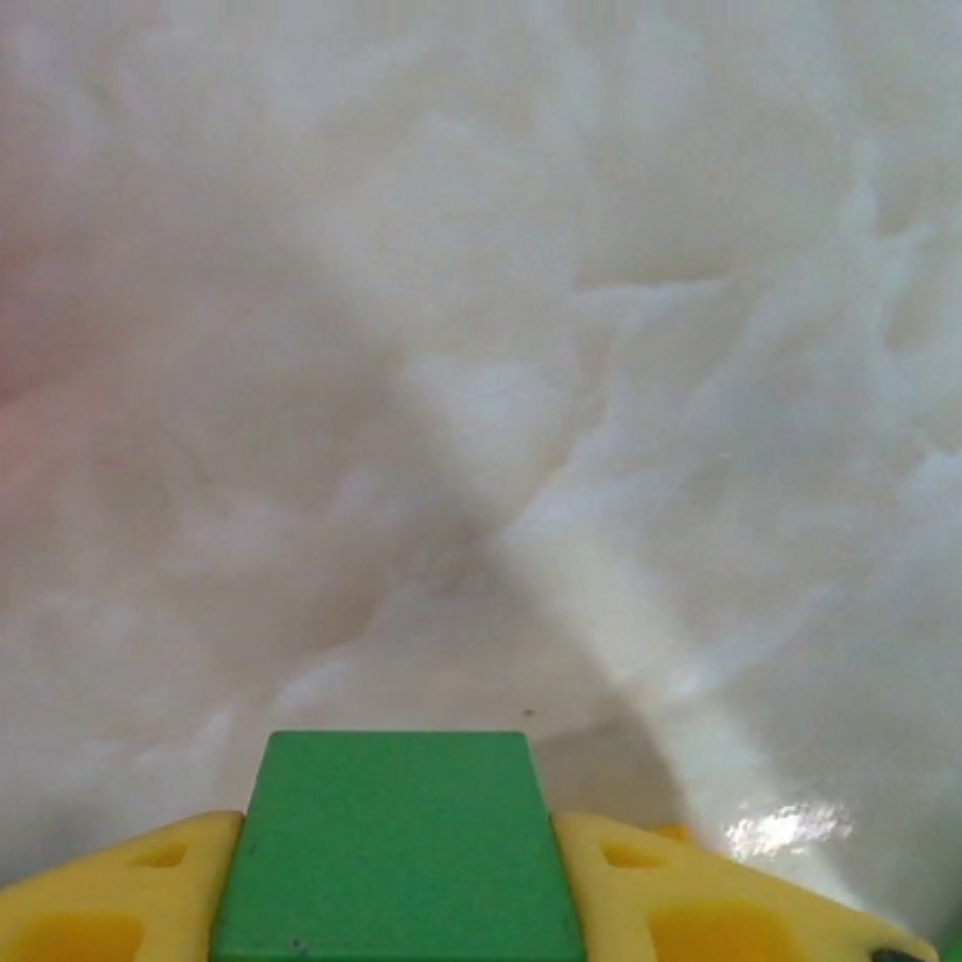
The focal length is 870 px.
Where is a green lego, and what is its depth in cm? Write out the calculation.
Pixel: (397, 910)
Edges: (226, 891), (568, 891)
Apparent span = 568 - 226 = 342 px
Physical span ~ 2.9 cm
Distance = focal length * physical span / apparent span = 870 * 2.9 / 342 = 7.4 cm
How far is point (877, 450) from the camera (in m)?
0.132
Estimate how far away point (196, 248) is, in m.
0.141
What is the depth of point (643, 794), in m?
0.146
